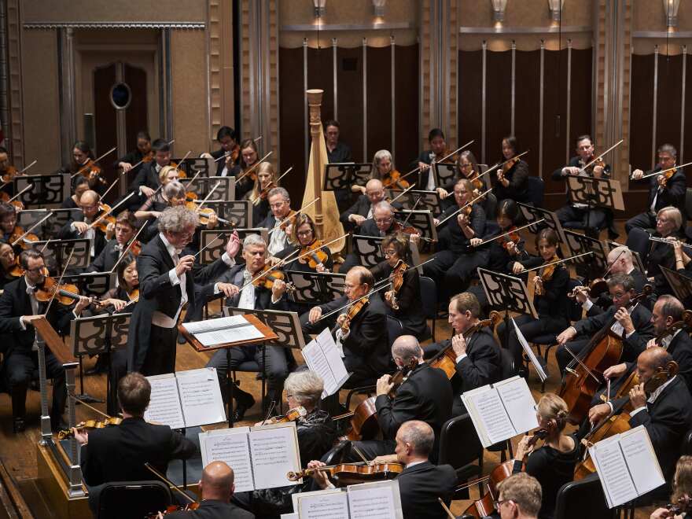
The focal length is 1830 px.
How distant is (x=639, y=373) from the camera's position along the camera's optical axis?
31.2 feet

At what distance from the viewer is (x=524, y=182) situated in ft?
61.2

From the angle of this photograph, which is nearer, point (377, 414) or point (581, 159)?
point (377, 414)

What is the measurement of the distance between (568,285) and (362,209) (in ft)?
13.5

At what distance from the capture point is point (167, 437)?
8.42m

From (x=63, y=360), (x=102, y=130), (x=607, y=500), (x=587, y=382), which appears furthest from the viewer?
(x=102, y=130)

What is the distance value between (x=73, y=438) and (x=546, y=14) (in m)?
15.3

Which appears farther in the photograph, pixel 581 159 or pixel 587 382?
pixel 581 159

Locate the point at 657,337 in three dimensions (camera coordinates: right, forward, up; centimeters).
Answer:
(179, 1052, -45)

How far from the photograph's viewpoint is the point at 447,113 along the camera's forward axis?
77.6 feet

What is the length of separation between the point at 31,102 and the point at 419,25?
5053 mm

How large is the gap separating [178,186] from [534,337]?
156 inches

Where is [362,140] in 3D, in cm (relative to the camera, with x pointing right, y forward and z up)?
(21, 2381, 155)

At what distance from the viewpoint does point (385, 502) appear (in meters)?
7.16

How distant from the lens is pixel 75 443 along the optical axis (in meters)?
9.69

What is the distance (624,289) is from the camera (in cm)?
1144

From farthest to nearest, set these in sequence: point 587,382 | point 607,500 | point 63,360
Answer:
point 587,382 > point 63,360 > point 607,500

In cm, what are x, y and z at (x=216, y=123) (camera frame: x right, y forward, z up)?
(-161, 2279, 170)

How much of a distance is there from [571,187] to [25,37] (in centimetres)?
790

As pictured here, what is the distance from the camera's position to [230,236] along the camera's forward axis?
13531mm

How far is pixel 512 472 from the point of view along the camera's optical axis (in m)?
8.24

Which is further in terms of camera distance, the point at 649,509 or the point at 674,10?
the point at 674,10

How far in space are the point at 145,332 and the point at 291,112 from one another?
505 inches
